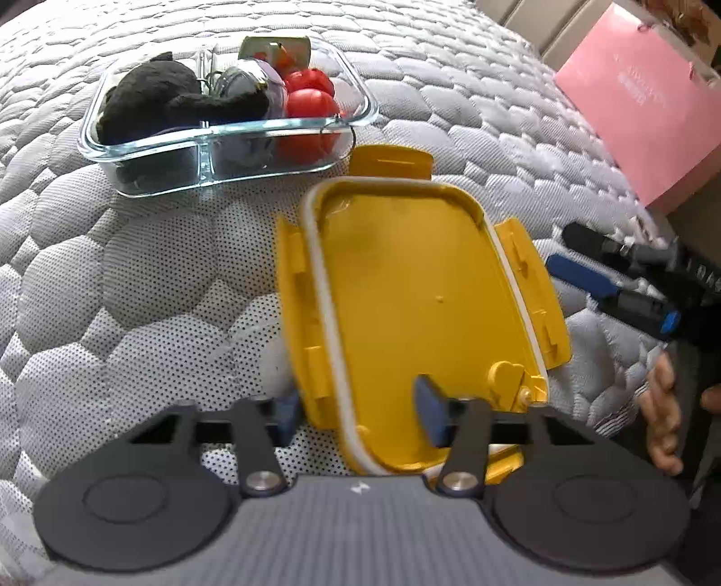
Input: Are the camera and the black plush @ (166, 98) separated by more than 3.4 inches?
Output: Yes.
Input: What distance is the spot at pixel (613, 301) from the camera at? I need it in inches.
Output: That's 7.9 inches.
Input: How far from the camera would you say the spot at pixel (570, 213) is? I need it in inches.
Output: 11.6 inches, roughly.
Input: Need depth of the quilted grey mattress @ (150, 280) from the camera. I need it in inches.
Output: Roughly 6.3 inches.
